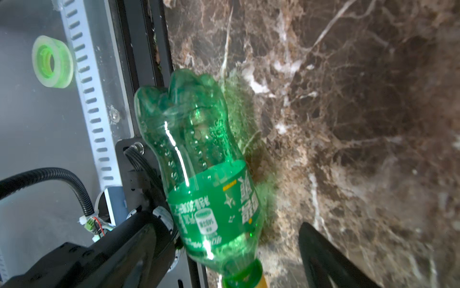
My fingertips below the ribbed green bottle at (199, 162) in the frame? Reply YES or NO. YES
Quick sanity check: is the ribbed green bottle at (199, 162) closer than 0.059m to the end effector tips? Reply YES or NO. YES
